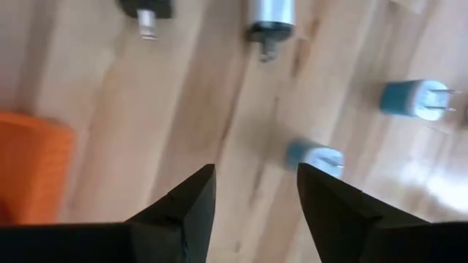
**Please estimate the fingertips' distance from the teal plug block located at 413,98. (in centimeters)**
15.0 cm

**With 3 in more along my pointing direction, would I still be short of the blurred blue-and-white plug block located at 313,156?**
no

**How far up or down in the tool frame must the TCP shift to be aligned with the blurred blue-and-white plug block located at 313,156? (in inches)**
down 0.8 in

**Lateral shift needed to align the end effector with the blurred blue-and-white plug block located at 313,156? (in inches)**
right 1.7 in

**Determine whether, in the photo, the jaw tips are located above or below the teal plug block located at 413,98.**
below

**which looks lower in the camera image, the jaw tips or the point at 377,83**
the jaw tips

